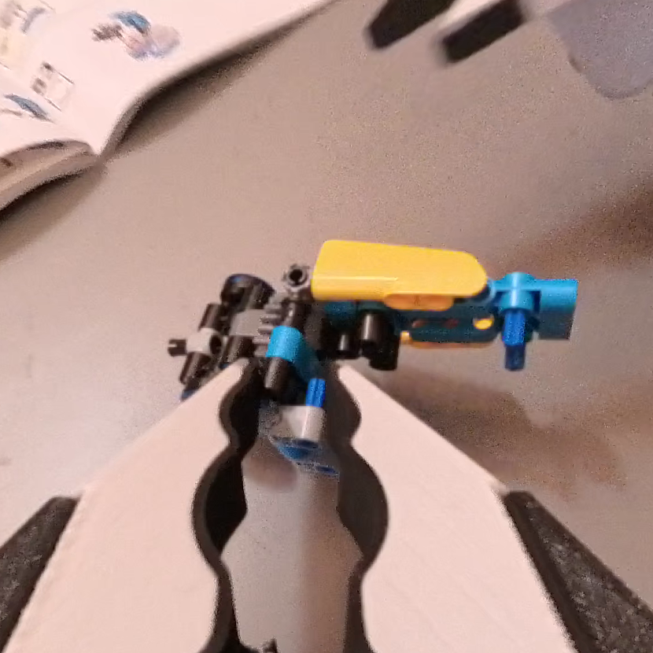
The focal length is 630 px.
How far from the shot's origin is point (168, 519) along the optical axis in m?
0.085

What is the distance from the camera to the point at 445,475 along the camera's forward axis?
9.7cm

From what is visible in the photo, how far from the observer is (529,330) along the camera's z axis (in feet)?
0.492

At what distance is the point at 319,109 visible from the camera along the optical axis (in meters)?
0.263

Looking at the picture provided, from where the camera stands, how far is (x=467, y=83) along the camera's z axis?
10.62 inches

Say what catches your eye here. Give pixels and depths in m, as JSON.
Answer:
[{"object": "brick assembly", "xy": [371, 319], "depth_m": 0.151}]

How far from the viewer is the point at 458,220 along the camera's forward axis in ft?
0.758
